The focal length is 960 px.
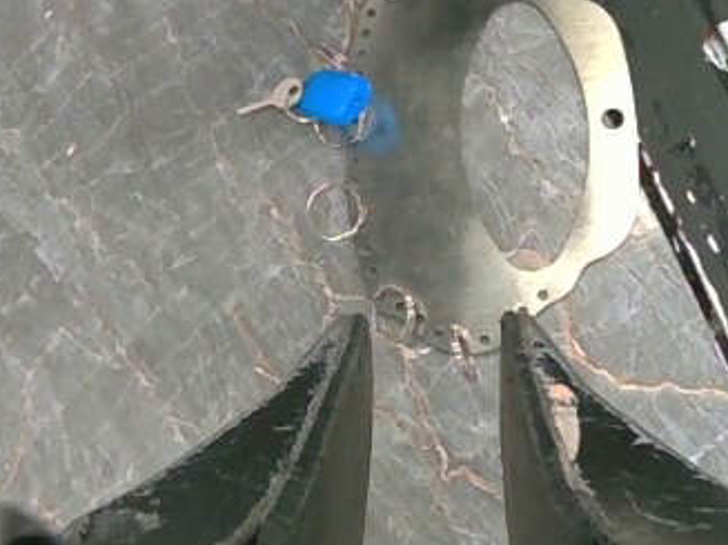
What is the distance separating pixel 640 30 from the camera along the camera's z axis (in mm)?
371

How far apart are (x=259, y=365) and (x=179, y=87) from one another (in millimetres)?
133

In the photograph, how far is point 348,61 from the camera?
16.16 inches

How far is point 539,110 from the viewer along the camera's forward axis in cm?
37.9

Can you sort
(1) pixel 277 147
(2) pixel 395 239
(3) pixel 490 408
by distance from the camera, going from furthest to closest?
(1) pixel 277 147, (2) pixel 395 239, (3) pixel 490 408

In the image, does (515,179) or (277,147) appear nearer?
(515,179)

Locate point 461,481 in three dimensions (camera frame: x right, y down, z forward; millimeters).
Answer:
(37, 78, 364)

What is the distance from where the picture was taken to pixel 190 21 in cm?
44.0

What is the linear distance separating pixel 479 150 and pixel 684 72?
0.086 m

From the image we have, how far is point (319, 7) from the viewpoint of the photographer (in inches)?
16.54

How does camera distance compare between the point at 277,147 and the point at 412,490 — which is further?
the point at 277,147

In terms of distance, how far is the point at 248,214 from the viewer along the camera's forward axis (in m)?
0.413

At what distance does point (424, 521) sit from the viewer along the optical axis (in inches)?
14.40

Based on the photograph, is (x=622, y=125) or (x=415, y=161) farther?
(x=415, y=161)

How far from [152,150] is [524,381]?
342 mm

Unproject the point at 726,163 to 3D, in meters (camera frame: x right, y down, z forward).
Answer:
(0.137, -0.041, 0.351)

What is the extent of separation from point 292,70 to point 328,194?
0.060 metres

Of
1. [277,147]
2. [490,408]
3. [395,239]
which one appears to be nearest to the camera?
[490,408]

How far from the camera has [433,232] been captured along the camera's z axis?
1.261 feet

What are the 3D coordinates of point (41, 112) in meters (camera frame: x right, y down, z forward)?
(-0.149, -0.075, 0.458)

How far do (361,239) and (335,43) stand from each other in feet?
0.291

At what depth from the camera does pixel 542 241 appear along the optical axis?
0.369 metres

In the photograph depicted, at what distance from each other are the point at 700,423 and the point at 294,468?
281mm
